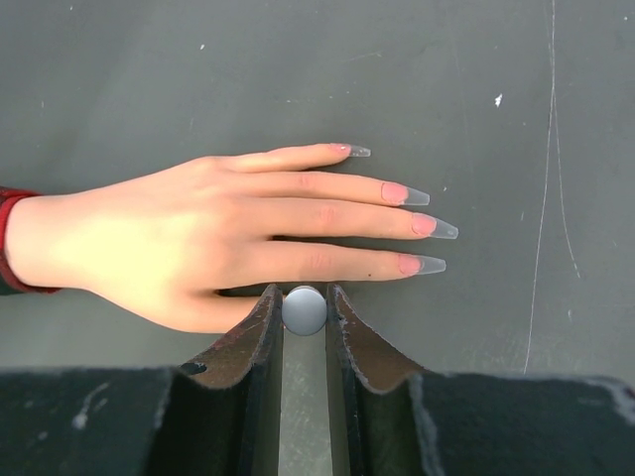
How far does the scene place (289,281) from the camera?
178mm

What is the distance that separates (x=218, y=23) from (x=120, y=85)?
7.1 centimetres

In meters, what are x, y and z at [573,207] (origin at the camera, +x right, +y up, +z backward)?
(0.117, 0.015, -0.175)

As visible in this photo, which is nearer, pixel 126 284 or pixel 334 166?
pixel 126 284

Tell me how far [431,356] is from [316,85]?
0.151 metres

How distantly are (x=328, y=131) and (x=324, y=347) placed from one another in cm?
14.2

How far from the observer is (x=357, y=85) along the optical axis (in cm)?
20.6

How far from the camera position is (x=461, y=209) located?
185mm

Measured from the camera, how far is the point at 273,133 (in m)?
0.211

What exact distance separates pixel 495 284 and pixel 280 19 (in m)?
0.185

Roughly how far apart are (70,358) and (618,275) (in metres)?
0.276

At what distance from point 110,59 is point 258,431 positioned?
264 mm

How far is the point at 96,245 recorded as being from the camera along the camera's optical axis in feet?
0.580

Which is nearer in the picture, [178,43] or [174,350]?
[174,350]

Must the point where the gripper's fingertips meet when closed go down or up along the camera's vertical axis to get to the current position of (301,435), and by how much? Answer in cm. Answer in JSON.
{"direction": "down", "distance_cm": 7.2}

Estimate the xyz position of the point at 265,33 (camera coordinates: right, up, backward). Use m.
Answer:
(-0.030, 0.120, -0.222)

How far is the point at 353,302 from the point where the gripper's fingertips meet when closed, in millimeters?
45

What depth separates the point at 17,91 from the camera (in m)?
0.251

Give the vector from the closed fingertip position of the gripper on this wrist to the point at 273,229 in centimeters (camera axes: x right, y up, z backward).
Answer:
(-1.6, 2.5, -2.6)

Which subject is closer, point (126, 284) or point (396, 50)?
point (126, 284)

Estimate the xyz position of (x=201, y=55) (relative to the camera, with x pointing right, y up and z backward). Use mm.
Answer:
(-68, 110, -228)

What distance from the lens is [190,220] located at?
0.171 meters

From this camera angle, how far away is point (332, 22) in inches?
8.46

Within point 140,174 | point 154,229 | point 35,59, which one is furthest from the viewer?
point 35,59

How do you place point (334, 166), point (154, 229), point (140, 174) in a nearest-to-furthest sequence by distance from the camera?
point (154, 229) < point (334, 166) < point (140, 174)

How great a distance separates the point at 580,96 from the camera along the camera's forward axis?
183mm

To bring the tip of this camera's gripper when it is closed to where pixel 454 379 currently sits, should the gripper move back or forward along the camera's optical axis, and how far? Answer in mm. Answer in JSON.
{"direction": "back", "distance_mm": 115}
